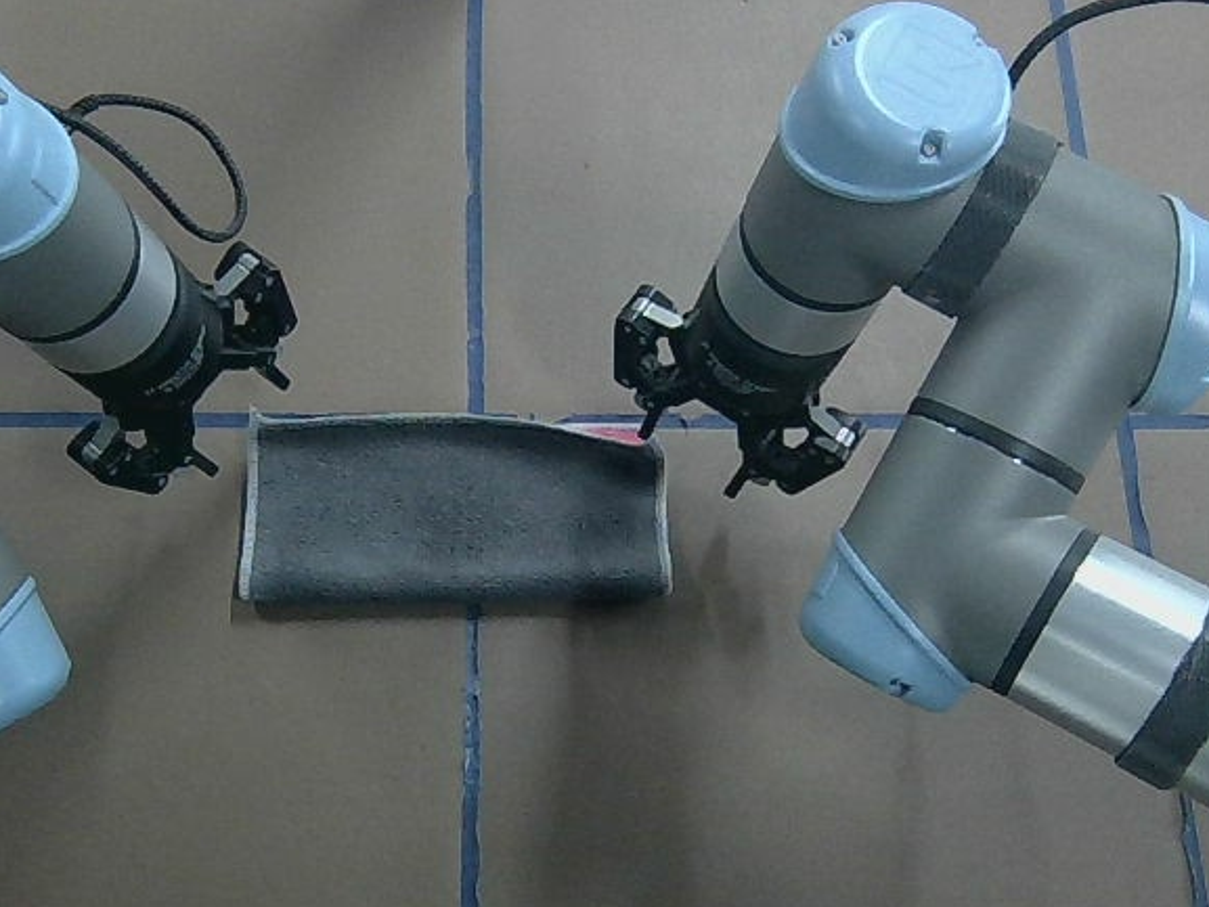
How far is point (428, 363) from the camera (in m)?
0.909
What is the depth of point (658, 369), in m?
0.806
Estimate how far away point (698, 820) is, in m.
0.814
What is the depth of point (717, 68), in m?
0.989
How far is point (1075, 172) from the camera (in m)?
0.559
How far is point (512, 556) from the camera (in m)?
0.852
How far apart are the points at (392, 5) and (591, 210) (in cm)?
21.6
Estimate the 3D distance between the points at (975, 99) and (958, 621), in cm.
19.5
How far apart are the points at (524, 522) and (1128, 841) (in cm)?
38.2
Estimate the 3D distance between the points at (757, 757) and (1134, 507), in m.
0.284
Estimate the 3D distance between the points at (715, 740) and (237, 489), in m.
0.319
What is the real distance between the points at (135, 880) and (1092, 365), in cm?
54.4
